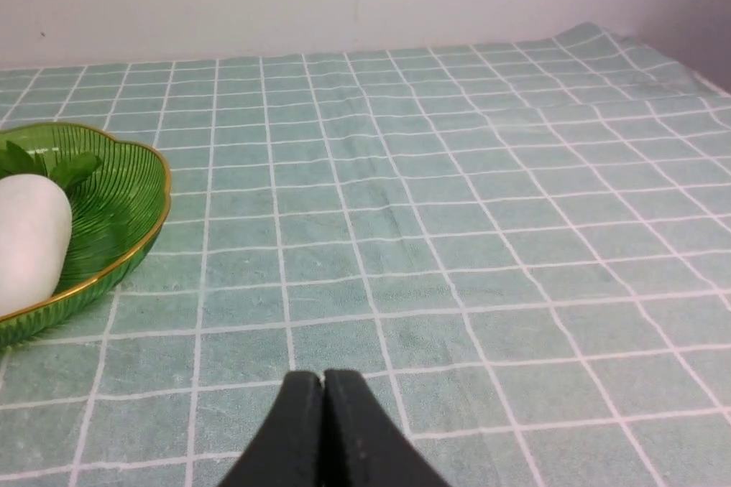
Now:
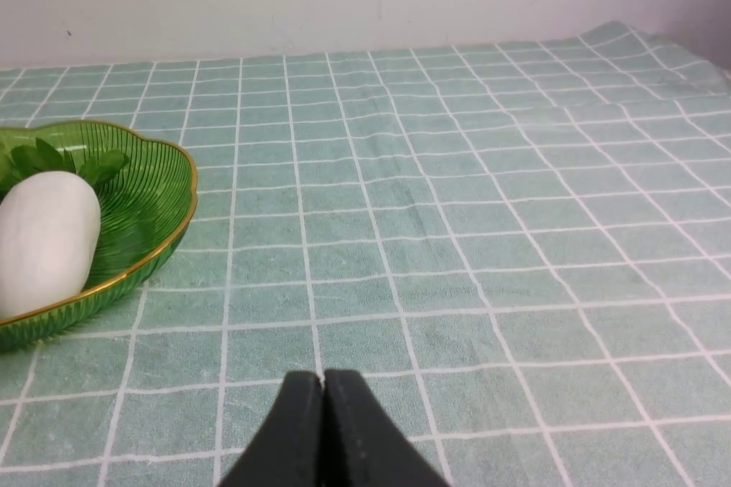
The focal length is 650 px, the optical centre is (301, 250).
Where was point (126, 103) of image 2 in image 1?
[100, 104]
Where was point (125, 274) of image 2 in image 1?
[96, 278]
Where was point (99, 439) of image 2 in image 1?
[69, 446]
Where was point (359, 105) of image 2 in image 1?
[335, 107]
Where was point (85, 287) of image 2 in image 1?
[55, 292]
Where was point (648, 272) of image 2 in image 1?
[619, 270]
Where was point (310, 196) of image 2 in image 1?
[286, 197]
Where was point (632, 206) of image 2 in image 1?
[603, 205]
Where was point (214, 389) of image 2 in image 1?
[187, 394]
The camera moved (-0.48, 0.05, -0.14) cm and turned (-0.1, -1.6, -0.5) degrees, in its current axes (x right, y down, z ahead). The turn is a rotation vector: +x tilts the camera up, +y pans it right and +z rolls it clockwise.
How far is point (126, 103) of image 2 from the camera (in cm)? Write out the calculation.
Same point in image 1: (100, 104)
Lens distortion: small
Corrected for the turn = (100, 104) rotated by (0.1, 1.6, 0.5) degrees = (121, 102)
Disparity in x = 121 - 126 = -5 px, too small to triangulate
Estimated depth ≈ 63.2 cm
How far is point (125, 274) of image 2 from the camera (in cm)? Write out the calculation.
Same point in image 1: (96, 278)
Lens distortion: small
Corrected for the turn = (96, 278) rotated by (0.1, 1.6, 0.5) degrees = (116, 275)
Disparity in x = 116 - 125 = -9 px, too small to triangulate
Estimated depth ≈ 33.3 cm
